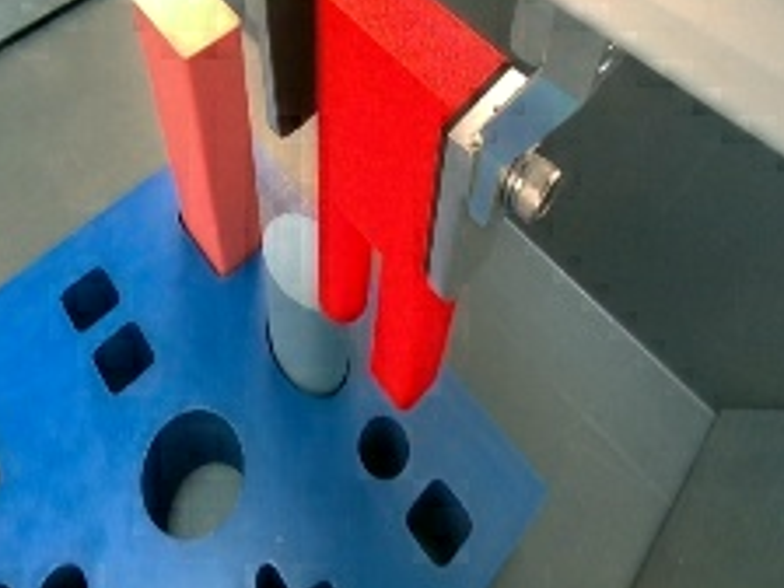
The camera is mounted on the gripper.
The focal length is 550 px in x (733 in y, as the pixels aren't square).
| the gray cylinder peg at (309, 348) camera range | 9.0 inches |
